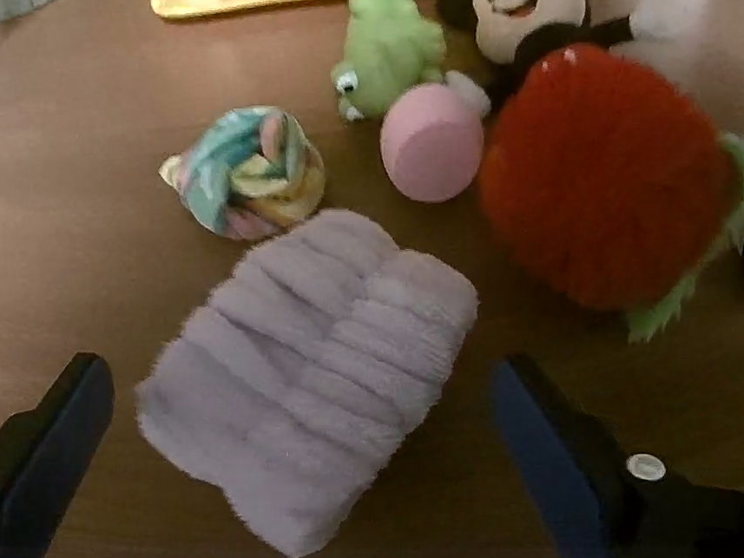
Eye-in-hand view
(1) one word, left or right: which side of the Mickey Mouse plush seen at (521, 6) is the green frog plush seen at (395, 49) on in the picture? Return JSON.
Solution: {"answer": "left"}
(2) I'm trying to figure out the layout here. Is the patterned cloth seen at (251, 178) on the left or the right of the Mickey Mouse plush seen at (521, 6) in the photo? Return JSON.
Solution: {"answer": "left"}
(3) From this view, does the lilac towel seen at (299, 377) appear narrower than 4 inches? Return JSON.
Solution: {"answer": true}
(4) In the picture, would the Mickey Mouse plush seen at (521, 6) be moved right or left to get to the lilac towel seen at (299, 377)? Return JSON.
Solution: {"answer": "left"}
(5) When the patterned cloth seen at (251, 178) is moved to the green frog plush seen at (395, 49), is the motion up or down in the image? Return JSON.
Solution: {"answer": "up"}
